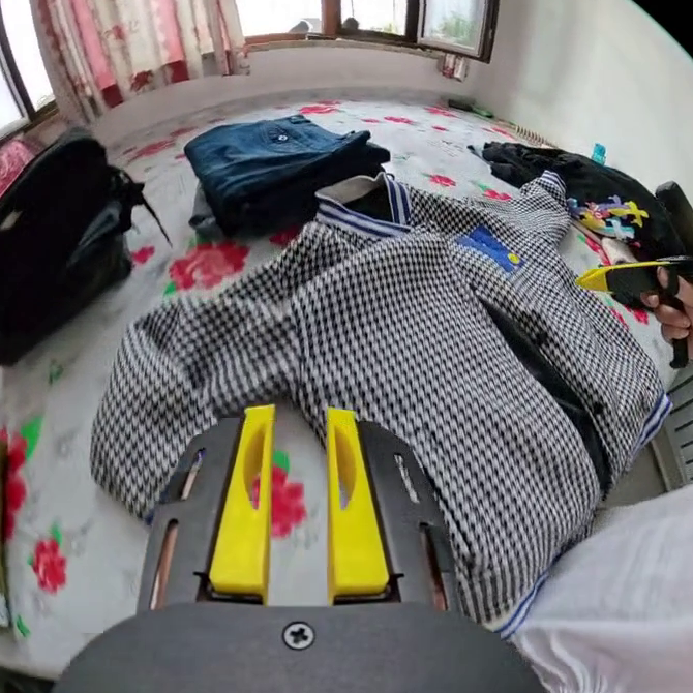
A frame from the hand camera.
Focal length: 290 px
Tell me how far into the scene the point at [102, 435] sits, measured from the camera. I need it in inches. No need to be exact. Number only.
Answer:
8
Tell me if the point at [360, 562] is beyond 1.2 in from the camera.
Answer:
yes
What is the distance between the point at [86, 281] and the point at [456, 268], measured point to point in inches? No need to be exact. Number only.
Answer:
21
Looking at this photo, would you say the point at [392, 342] is nearer to the camera than the point at [456, 268]?
Answer:
yes
What is the Euclidean distance between the point at [360, 562] and the point at [465, 416] in inches? No need to be exact. Number only.
Answer:
9
